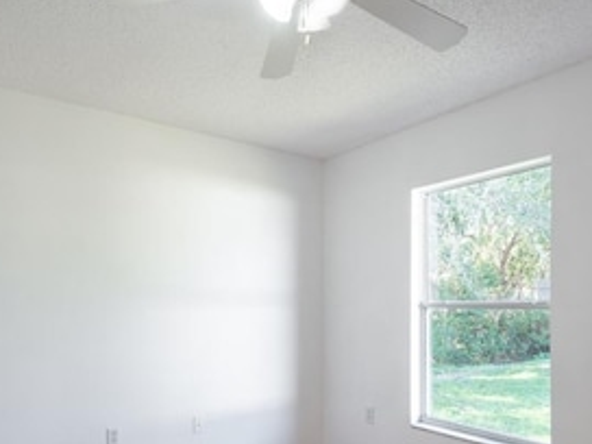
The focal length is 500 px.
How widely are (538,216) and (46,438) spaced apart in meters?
3.13

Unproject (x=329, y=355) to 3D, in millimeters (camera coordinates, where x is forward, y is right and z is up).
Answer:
(4073, 280, -1162)

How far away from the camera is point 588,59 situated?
272cm

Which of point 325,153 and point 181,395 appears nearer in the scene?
point 181,395

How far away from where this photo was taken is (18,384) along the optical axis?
2757 mm

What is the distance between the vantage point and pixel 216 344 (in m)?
3.56

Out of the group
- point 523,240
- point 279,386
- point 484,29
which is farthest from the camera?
point 279,386

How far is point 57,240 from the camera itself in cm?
304

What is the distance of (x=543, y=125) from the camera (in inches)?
113

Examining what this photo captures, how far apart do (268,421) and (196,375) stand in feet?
2.38

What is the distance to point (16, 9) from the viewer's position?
232 cm

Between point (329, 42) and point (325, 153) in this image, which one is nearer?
point (329, 42)

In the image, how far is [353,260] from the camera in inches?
157

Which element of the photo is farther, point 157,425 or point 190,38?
point 157,425

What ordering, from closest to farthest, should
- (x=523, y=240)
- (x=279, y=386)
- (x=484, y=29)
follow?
(x=484, y=29)
(x=523, y=240)
(x=279, y=386)

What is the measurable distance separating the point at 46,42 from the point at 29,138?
2.34ft

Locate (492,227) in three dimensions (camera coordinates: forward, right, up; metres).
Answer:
(3.18, 1.22, -0.08)

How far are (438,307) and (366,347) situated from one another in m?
0.66

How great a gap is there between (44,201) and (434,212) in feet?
8.25

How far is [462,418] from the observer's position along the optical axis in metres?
3.13

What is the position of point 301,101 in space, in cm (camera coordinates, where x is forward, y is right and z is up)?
(321, 3, 66)

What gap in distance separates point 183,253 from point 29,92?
1.29 m

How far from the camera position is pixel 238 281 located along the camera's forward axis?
3751mm
